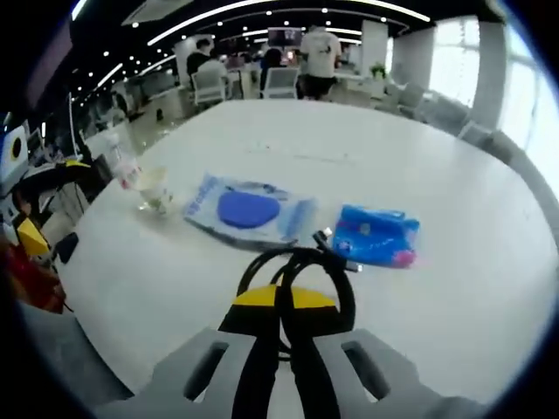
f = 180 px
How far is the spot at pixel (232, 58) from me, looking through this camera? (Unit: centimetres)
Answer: The spot at pixel (232, 58) sits about 243.8 centimetres away.
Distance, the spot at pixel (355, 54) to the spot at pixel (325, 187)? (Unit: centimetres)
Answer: I get 562.2 centimetres.
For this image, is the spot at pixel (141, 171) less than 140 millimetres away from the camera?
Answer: No.
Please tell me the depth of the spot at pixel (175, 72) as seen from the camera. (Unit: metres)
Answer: The depth is 3.211 metres.
